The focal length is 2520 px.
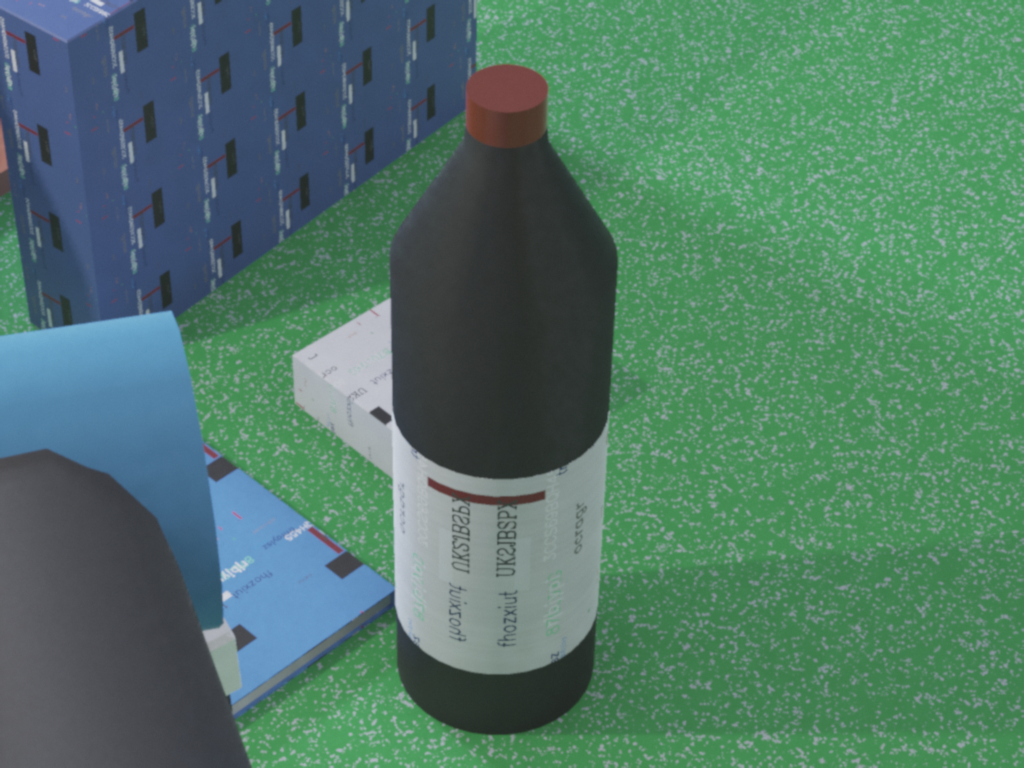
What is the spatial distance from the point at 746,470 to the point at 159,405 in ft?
1.867

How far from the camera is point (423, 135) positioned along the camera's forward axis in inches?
55.33

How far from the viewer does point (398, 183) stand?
1.379 metres

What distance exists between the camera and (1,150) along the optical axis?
139.0 centimetres

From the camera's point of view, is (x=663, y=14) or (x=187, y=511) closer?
(x=187, y=511)

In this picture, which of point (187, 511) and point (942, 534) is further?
point (942, 534)

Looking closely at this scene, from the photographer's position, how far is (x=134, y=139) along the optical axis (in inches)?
47.23

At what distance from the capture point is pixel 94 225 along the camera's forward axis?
120.4 centimetres

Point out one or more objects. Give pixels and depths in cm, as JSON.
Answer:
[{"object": "bottle", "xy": [500, 420], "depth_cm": 96.6}]

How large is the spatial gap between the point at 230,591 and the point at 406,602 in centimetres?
10.7

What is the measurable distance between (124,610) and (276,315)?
0.676m

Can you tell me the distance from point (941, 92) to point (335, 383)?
44.5 cm

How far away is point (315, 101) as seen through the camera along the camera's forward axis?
51.44 inches

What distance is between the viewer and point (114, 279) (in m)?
1.235

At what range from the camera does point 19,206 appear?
123.2 cm

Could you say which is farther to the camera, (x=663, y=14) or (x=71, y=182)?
(x=663, y=14)

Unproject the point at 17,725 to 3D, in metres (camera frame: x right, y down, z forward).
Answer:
(-0.117, 0.080, 0.594)

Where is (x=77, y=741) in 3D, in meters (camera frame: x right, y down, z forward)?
(-0.100, 0.083, 0.581)
